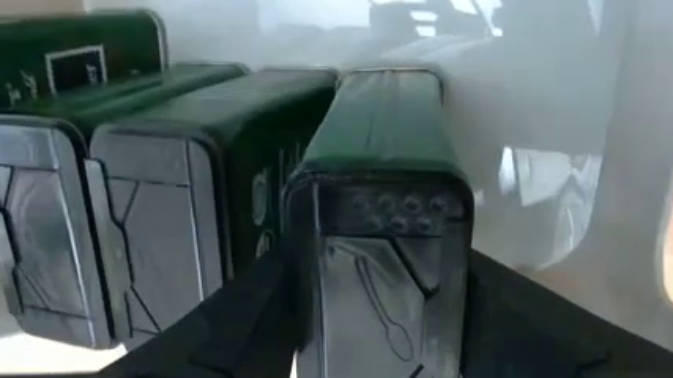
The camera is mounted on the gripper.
Depth order question: does point <413, 46> come after point <191, 96> going away from the camera?
A. No
B. Yes

B

Point <432, 326> and point <621, 145>: how much farther off is the second one?
A. 0.136 m
B. 0.090 m
C. 0.060 m

C

Which is nearer to us in this shot, point <407, 251> or point <92, 322>?
A. point <92, 322>
B. point <407, 251>

B

